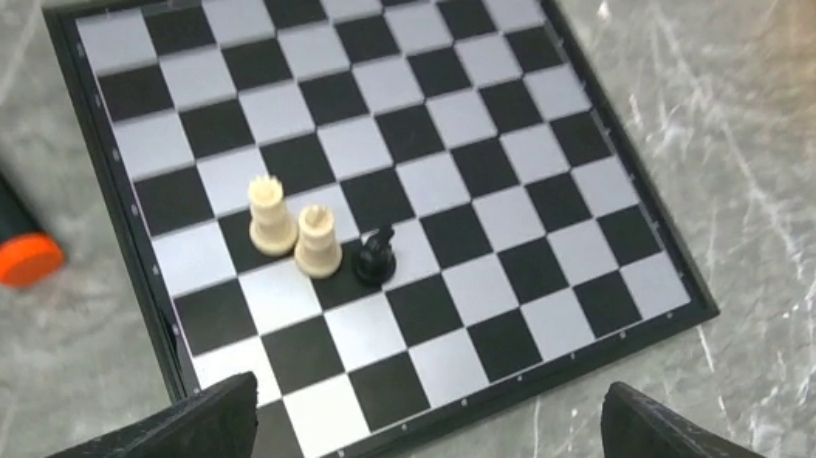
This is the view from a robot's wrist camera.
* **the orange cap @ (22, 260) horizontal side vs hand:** Left
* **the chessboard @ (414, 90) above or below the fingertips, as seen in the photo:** Above
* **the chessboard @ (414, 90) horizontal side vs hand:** Left
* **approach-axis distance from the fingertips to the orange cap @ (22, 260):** 0.132 m
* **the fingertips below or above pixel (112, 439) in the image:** Above
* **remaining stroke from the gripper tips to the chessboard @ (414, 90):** 0.272 m
